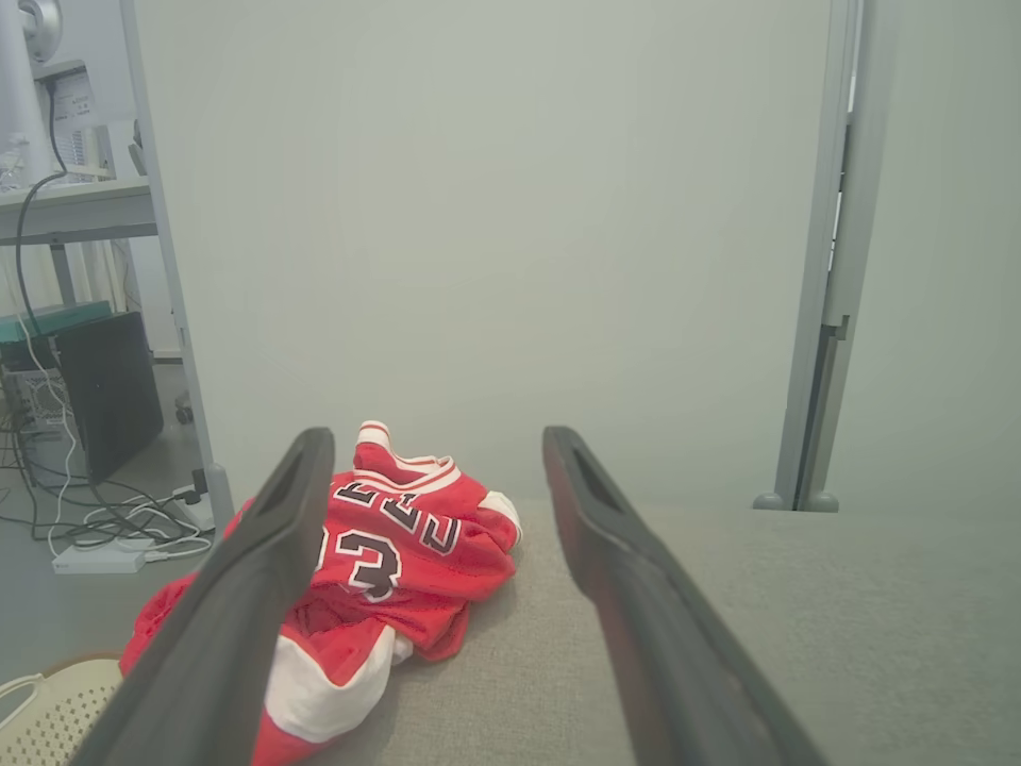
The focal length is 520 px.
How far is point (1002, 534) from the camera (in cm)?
40.3
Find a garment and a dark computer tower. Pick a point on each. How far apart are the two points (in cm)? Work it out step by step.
Garment: at (420, 528), depth ≈ 32.3 cm
Dark computer tower: at (94, 357), depth ≈ 157.2 cm
Gap across the image ≈ 109.0 cm
Depth gap = 157.2 - 32.3 = 124.9 cm
Distance = √(gap across the image² + depth gap²) = √(109.0² + 124.9²) = 165.8 cm
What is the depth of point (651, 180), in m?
0.69
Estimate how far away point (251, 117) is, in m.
0.78
